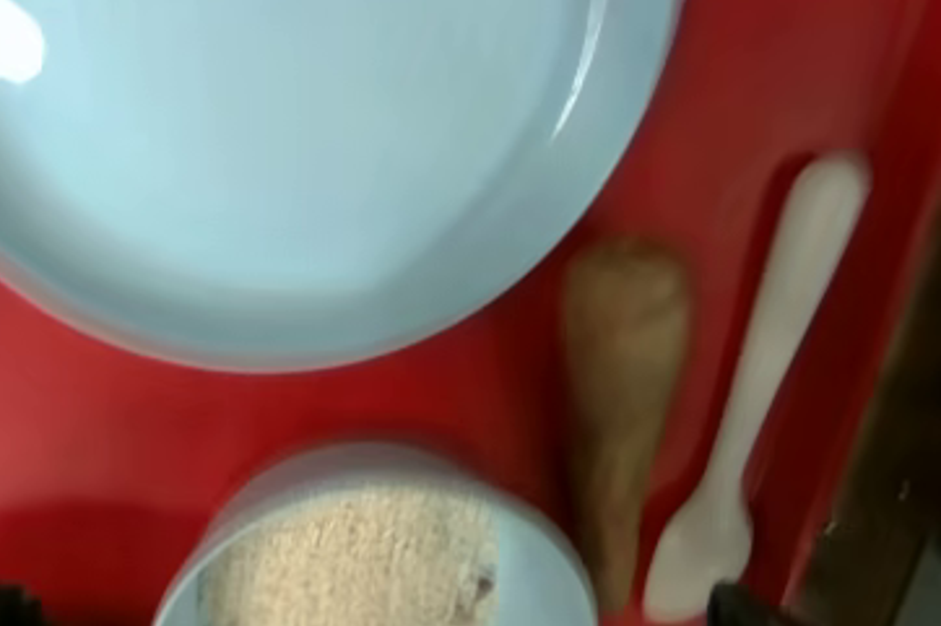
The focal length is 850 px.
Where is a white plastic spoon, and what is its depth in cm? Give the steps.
Position in the image: (700, 557)
Endpoints: (678, 618), (851, 156)
Size in pixels = sqrt((851 - 678)^2 + (618 - 156)^2) = 493 px
Actual size ≈ 15.4 cm
Distance from the camera = focal length * actual size / size in pixels = 850 * 15.4 / 493 = 26.6 cm
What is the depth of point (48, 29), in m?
0.198
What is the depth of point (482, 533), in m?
0.248
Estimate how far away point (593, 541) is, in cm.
25.2
